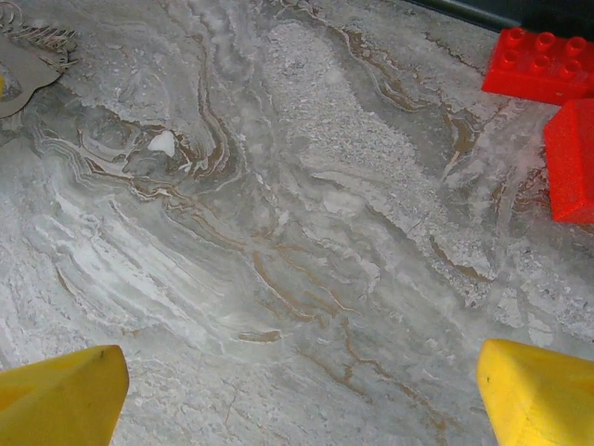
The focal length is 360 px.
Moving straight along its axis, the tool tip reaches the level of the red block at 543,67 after 0.15 m.
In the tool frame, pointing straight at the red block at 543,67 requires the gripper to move up.
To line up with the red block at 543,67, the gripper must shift right.
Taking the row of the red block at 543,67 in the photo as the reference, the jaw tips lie below it.
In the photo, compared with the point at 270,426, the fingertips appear higher.
